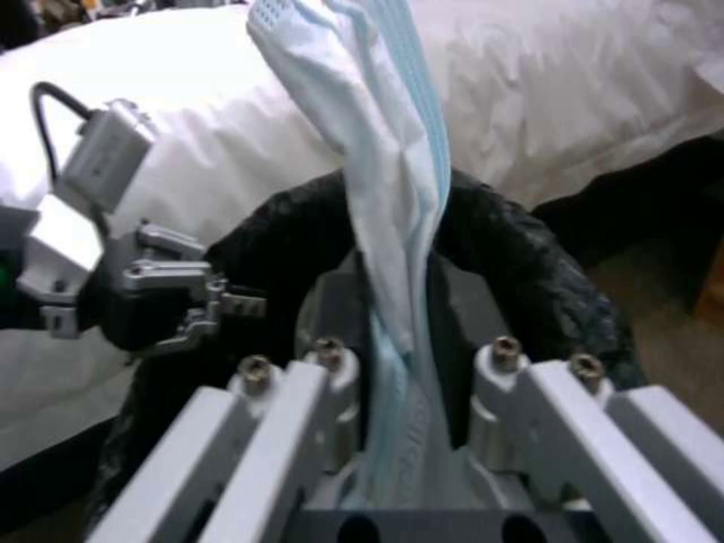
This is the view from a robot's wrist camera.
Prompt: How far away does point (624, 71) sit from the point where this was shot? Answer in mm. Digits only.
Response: 547

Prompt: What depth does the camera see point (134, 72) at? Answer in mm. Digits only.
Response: 399

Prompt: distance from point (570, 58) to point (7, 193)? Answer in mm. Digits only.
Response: 658

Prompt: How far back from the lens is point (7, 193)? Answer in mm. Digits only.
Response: 324

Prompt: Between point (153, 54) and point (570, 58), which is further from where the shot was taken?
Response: point (570, 58)

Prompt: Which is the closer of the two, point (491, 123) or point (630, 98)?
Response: point (491, 123)

